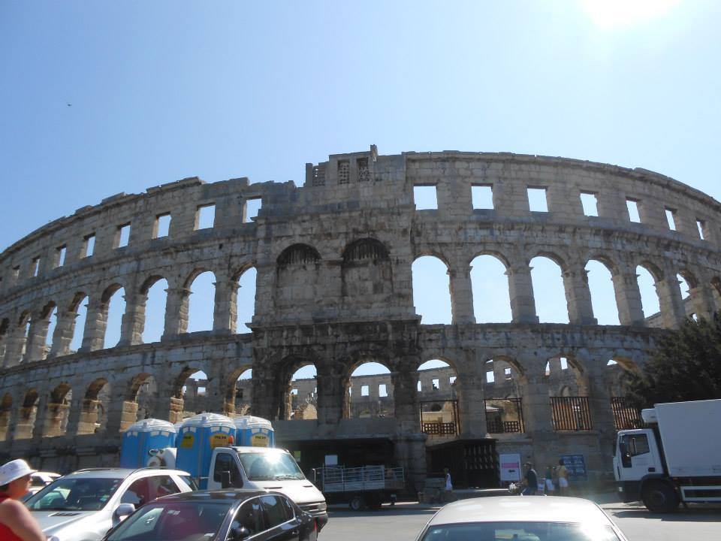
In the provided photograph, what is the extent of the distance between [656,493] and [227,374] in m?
15.8

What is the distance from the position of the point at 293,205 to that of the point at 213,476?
45.3 feet

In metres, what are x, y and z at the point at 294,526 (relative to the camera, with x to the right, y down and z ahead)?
(-0.79, 3.06, 6.02)

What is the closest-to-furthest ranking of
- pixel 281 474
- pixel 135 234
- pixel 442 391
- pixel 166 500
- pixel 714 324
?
pixel 166 500
pixel 281 474
pixel 714 324
pixel 135 234
pixel 442 391

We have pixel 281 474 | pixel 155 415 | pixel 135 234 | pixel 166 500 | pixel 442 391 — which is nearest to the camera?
pixel 166 500

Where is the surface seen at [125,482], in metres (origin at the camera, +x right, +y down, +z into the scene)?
(-3.21, 2.89, 6.88)

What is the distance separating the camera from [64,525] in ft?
18.9

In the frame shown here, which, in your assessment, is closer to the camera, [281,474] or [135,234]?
[281,474]

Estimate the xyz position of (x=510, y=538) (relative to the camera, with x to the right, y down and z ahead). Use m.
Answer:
(0.93, 1.66, 3.11)

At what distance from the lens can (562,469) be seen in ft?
56.1

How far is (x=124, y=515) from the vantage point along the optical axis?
5.84 meters

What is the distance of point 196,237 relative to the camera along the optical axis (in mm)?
24406

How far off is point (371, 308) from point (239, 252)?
295 inches

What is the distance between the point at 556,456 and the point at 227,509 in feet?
57.5

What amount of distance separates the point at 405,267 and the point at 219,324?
888 cm

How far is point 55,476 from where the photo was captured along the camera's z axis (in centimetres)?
1398

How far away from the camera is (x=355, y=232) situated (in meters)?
21.1

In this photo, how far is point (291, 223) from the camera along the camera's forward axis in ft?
71.1

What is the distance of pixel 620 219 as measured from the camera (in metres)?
24.3

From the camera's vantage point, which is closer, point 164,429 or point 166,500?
point 166,500

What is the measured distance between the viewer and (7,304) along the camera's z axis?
31641mm

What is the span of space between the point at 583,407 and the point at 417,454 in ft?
25.8
